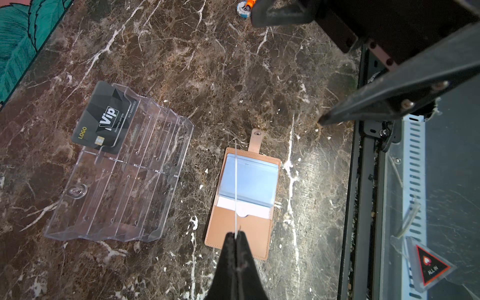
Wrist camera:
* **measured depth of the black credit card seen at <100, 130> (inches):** 9
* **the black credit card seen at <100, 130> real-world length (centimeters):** 9
